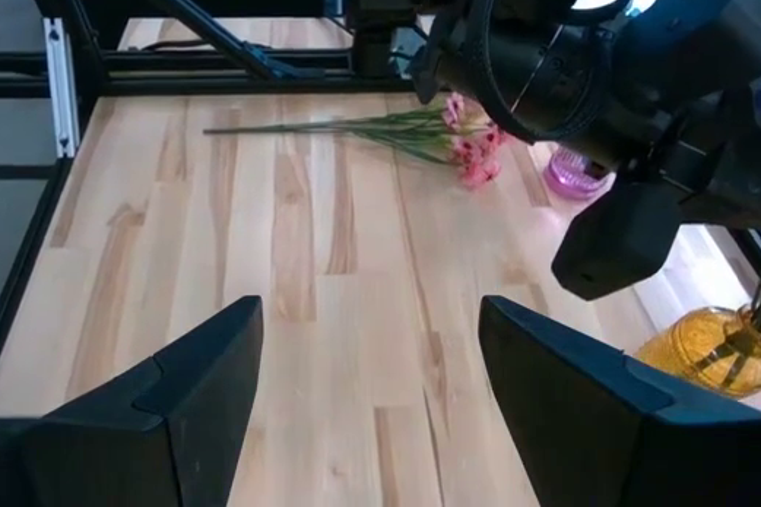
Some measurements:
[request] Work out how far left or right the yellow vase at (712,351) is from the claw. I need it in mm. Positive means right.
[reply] +254
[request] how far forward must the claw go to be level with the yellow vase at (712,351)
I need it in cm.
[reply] 19
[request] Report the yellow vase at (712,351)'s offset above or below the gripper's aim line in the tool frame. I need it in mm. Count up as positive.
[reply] -135
